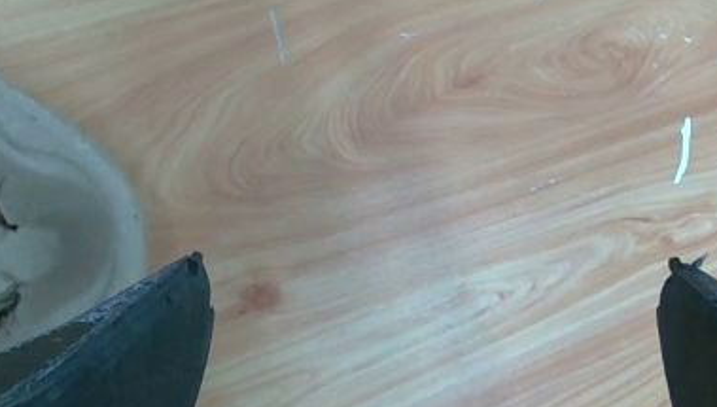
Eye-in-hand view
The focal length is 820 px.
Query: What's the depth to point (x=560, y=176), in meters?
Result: 0.358 m.
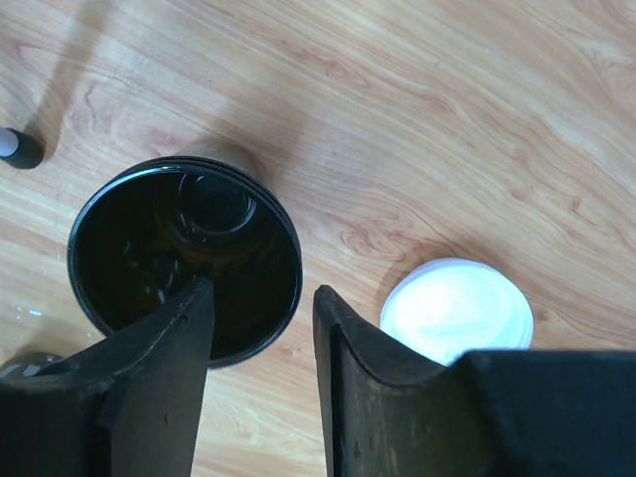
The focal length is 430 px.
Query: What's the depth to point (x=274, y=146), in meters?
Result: 0.246 m.
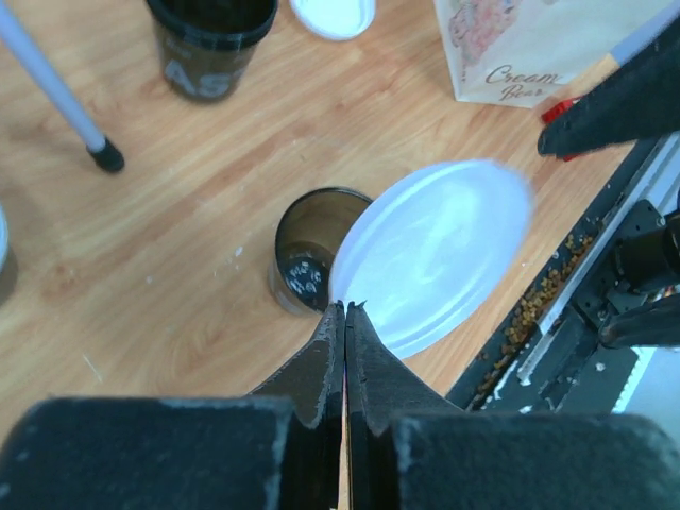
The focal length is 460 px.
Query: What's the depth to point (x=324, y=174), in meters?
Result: 0.418 m.
